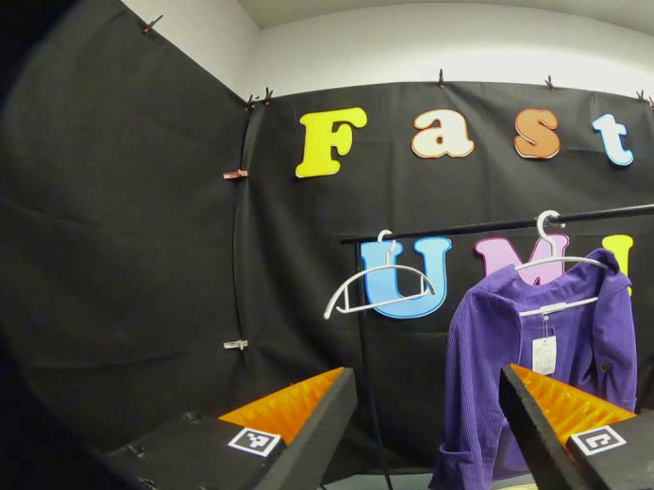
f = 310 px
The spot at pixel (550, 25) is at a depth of 96.5 cm.
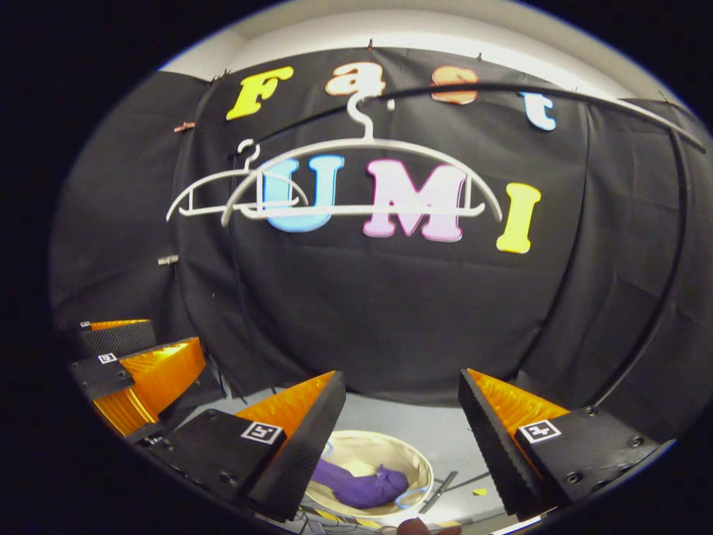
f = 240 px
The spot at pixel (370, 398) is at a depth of 106.2 cm.
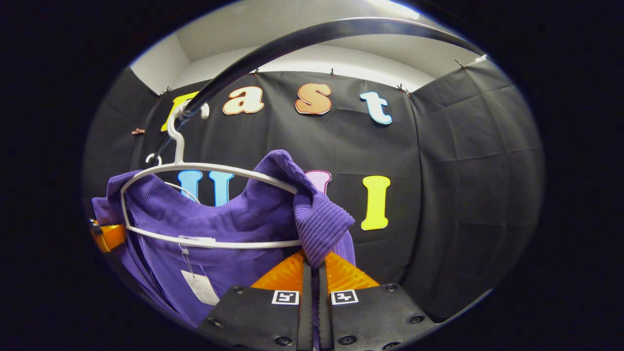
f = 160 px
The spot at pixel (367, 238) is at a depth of 68.9 cm.
